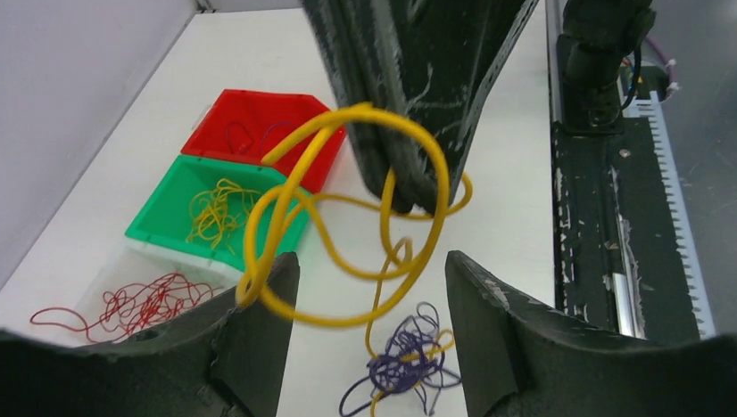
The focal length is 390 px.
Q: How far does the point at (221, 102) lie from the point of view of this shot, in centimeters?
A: 52.9
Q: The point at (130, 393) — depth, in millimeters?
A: 50
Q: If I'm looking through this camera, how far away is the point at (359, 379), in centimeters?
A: 38.2
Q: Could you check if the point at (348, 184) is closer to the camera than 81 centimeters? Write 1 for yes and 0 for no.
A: 1
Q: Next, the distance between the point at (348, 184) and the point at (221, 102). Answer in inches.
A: 8.2
